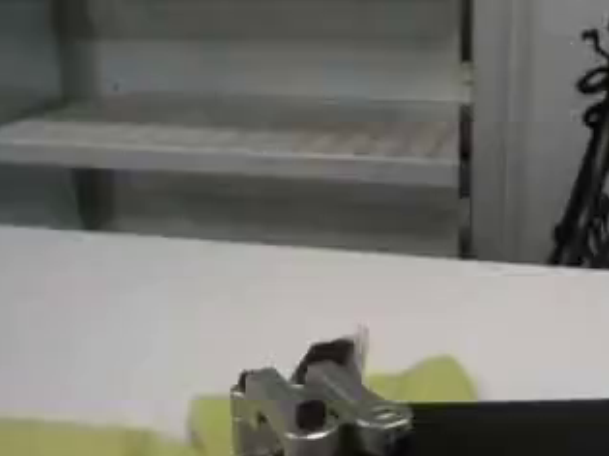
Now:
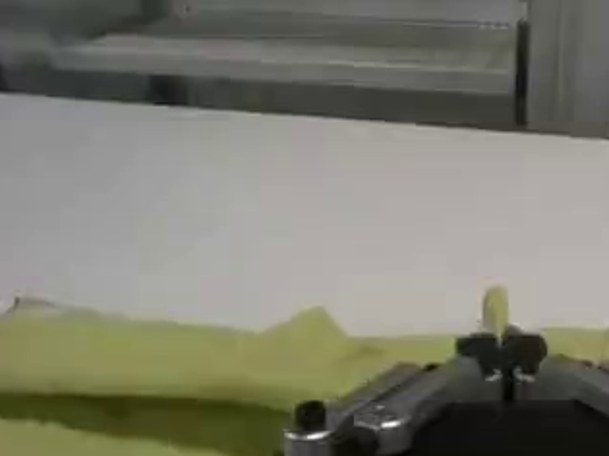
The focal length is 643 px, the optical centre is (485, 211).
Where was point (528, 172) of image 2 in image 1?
[464, 313]
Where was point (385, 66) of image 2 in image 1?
[320, 157]
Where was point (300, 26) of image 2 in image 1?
[234, 109]
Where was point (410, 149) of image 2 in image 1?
[329, 282]
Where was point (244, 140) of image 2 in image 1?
[133, 273]
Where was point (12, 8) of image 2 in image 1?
out of view
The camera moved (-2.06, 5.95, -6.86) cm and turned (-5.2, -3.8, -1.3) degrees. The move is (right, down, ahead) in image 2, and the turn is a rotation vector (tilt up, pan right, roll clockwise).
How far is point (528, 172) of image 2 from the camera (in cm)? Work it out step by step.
In image 1: (464, 313)
Lens distortion: small
Without the rotation = (464, 313) rotated by (5.2, 3.8, 1.3) degrees = (505, 254)
Shift in y = 254 - 172 = 82 px
Pixels from centre = 254 - 211 = 43 px
Depth = (focal length · move down - pixels from centre · move ahead) / shift = (643 · 5.95 - 43 · (-6.86)) / 82 = (3825.85 - (-294.98)) / 82 = 4120.83 / 82 = 50.3 cm
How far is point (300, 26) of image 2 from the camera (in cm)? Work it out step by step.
In image 1: (234, 109)
Lens distortion: small
Without the rotation = (234, 109) rotated by (5.2, 3.8, 1.3) degrees = (281, 46)
Shift in y = 46 - 26 = 20 px
Pixels from centre = 46 - 211 = -165 px
Depth = (focal length · move down - pixels from centre · move ahead) / shift = (643 · 5.95 - (-165) · (-6.86)) / 20 = (3825.85 - 1131.9) / 20 = 2693.95 / 20 = 134.7 cm
